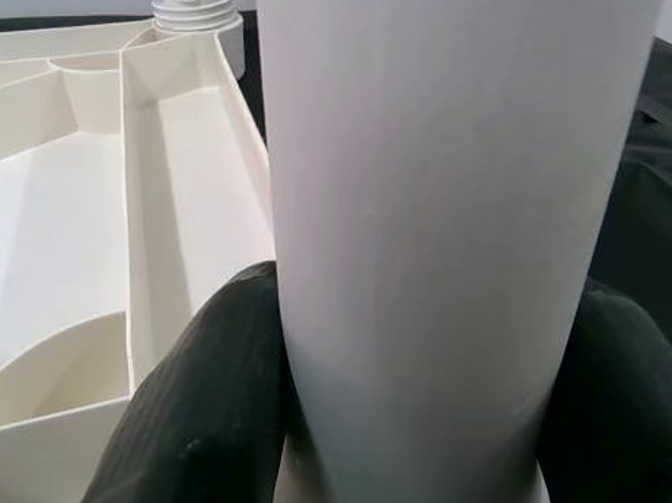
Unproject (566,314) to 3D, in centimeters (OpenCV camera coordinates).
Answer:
(2.4, 0.6, 6.0)

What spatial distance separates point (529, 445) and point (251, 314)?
1.43 inches

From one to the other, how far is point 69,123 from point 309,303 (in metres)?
0.281

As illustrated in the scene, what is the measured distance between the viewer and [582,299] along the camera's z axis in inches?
2.79

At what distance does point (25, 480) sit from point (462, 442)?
111 millimetres

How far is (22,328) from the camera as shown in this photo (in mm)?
189

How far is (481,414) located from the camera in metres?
0.062

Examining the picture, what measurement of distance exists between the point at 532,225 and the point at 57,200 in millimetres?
240

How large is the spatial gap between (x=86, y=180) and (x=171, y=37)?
0.391 feet

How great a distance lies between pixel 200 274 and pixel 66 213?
0.259 feet

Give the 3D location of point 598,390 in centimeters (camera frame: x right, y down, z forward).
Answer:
(2.9, 1.5, 6.4)

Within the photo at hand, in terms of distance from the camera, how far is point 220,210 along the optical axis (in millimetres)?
232

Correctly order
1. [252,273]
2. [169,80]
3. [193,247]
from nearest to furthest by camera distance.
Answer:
[252,273]
[193,247]
[169,80]

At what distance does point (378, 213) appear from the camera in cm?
5.3

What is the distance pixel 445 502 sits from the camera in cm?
6.9

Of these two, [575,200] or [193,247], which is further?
[193,247]

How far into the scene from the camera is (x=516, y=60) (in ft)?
0.155

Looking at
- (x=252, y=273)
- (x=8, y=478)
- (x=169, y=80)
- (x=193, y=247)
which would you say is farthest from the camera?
(x=169, y=80)

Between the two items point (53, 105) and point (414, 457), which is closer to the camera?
point (414, 457)

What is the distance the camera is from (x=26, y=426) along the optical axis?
125mm

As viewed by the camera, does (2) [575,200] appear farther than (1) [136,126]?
No

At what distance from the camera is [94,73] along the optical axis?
0.295m

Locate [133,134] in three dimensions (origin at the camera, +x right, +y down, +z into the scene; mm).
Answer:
(-91, -53, 268)
